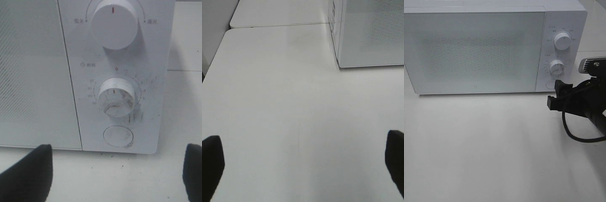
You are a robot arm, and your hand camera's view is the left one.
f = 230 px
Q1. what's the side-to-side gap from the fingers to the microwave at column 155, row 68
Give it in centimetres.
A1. Should be 3.6 cm to the right.

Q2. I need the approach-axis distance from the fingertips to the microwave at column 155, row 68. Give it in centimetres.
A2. 11.0 cm in the pointing direction.

